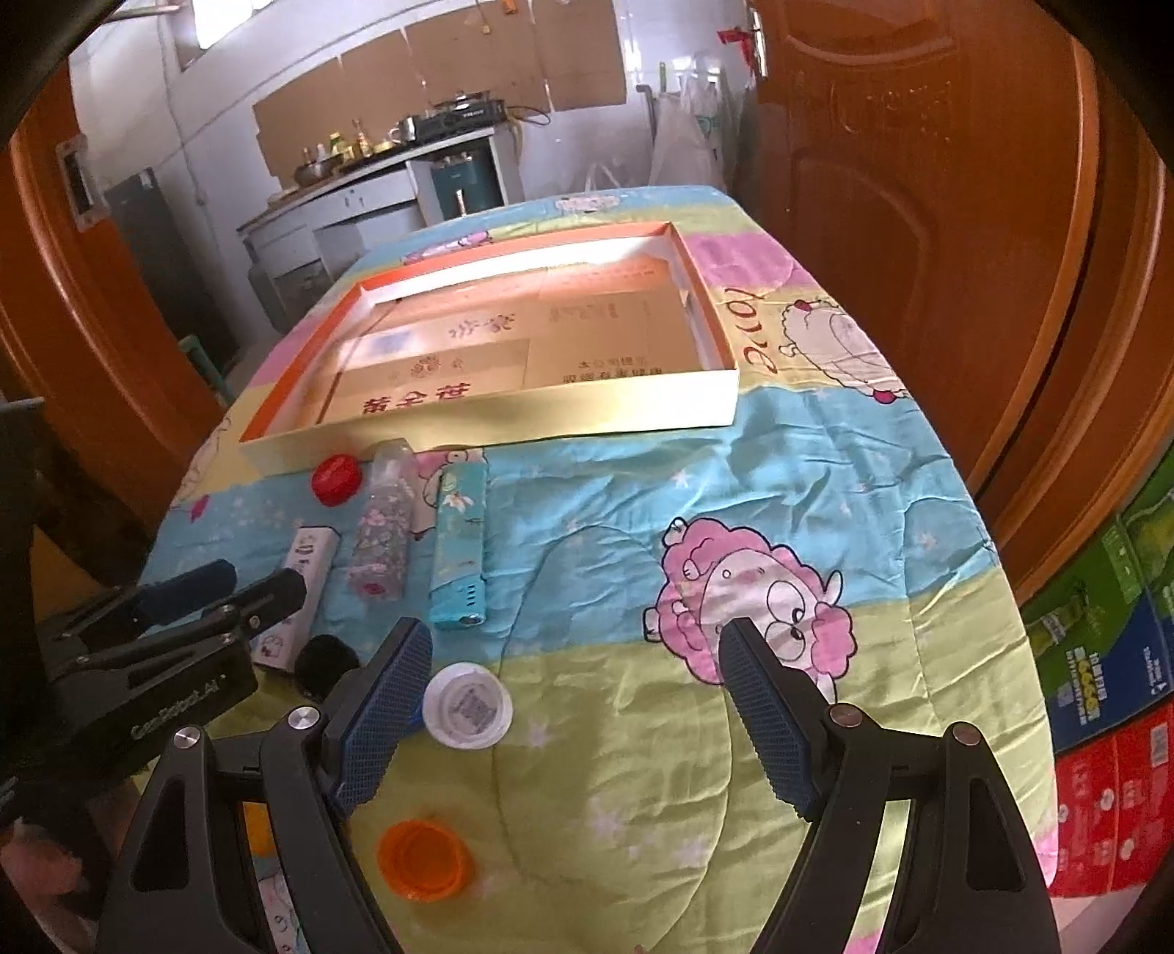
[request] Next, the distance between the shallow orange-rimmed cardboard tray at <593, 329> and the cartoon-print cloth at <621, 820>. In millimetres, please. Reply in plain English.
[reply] Measured in 3D, the distance from the shallow orange-rimmed cardboard tray at <593, 329> to the cartoon-print cloth at <621, 820> is 264 mm.
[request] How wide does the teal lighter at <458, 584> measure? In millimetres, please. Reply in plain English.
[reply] To fit around the teal lighter at <458, 584>, the fingers should spread 21 mm.
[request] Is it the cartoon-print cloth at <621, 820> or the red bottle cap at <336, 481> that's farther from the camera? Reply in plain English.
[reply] In this photo, of the cartoon-print cloth at <621, 820> and the red bottle cap at <336, 481>, the more distant one is the red bottle cap.
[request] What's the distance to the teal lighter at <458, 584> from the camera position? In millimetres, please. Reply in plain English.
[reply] Relative to the camera, the teal lighter at <458, 584> sits at a depth of 172 mm.
